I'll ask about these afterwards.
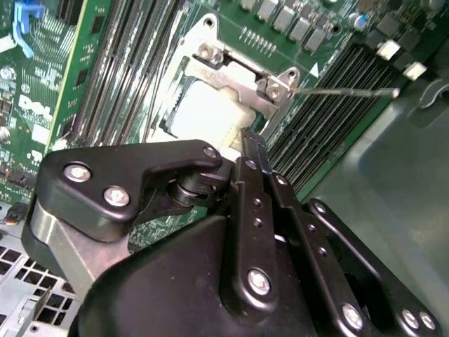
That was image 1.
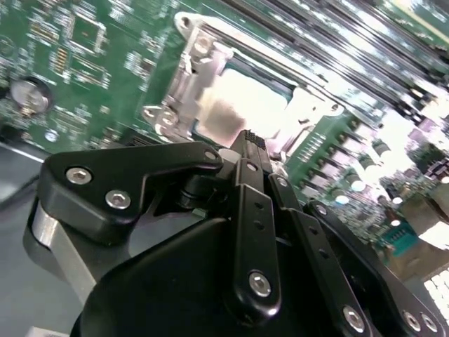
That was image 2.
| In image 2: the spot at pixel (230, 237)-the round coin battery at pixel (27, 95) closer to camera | the spot at pixel (230, 237) |
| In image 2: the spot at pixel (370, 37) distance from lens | 14 centimetres |
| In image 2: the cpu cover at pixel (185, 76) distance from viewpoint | 15 centimetres |
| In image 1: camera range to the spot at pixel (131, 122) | 18 centimetres |
